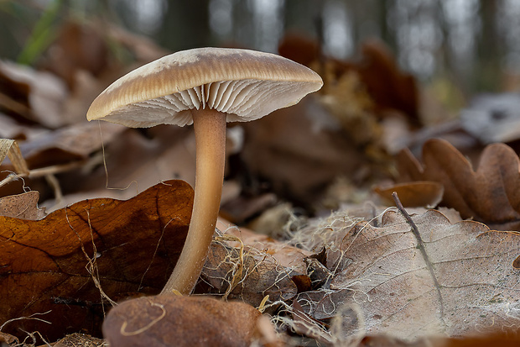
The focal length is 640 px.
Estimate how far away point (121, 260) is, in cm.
15.8
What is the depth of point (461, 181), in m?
0.188
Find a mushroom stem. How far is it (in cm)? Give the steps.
Position in the image: (203, 198)
Opposite edges: (186, 294), (216, 111)
Size in pixels = √((216 − 186)² + (294 − 111)²) = 185 px
Real size ≈ 4.6 cm
Depth = focal length × real size / size in pixels = 640 × 4.6 / 185 = 15.9 cm
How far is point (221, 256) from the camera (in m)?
0.161
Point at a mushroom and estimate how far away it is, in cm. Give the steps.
Position in the image: (209, 113)
Opposite edges: (162, 291), (226, 49)
Size in pixels = √((226 − 162)² + (291 − 49)²) = 250 px
Real size ≈ 6.0 cm
Depth = focal length × real size / size in pixels = 640 × 6.0 / 250 = 15.4 cm
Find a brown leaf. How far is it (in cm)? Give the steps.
Position in the image: (431, 279)
Opposite edges: (339, 267), (518, 284)
Size in pixels = √((518 − 339)² + (284 − 267)²) = 180 px
Real size ≈ 4.2 cm
Depth = focal length × real size / size in pixels = 640 × 4.2 / 180 = 14.9 cm
